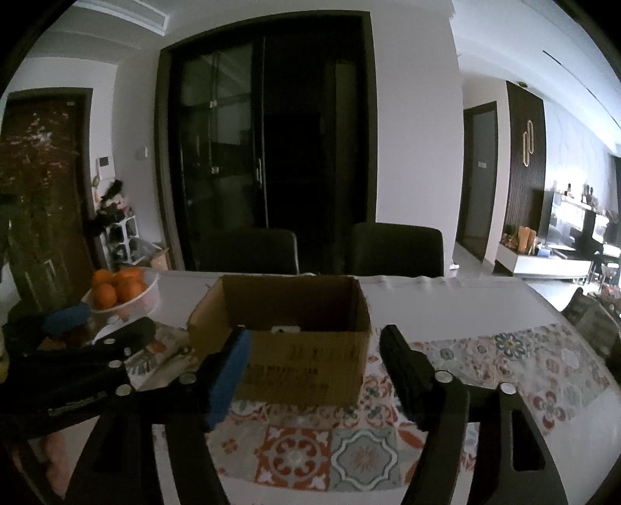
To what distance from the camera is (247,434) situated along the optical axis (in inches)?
10.58

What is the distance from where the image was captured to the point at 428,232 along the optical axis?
2.719ft

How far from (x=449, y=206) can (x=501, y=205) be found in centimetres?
146.1

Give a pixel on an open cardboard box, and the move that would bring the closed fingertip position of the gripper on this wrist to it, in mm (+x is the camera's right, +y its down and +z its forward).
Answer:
(303, 369), offset (-14, 92, 153)

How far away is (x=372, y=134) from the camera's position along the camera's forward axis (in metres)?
1.225

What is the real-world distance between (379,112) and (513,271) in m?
2.049

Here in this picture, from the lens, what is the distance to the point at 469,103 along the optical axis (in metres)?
2.226

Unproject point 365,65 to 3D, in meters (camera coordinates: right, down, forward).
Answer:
(0.326, -1.273, 1.088)

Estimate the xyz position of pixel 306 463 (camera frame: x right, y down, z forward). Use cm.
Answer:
(-1.0, 25.2, 23.1)

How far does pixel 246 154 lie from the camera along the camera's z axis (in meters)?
1.436

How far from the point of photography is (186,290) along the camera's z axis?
63.8 cm

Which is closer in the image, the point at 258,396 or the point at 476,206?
the point at 258,396

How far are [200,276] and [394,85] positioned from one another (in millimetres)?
1452

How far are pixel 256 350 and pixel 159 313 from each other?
42.4 cm

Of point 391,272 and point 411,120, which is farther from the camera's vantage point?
point 411,120

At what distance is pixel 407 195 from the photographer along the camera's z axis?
136.8 centimetres

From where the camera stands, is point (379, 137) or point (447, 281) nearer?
point (447, 281)

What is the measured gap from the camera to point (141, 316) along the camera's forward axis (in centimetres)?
36.3
